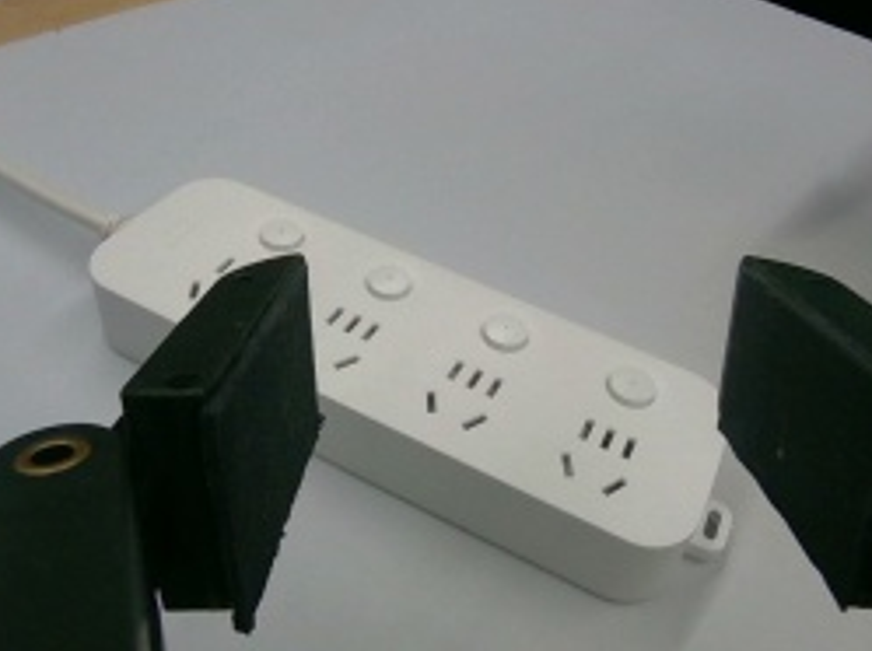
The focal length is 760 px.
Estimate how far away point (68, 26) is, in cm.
39.9
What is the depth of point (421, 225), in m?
0.321
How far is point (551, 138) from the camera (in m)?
0.379
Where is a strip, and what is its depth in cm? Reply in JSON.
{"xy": [428, 372], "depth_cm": 22.5}
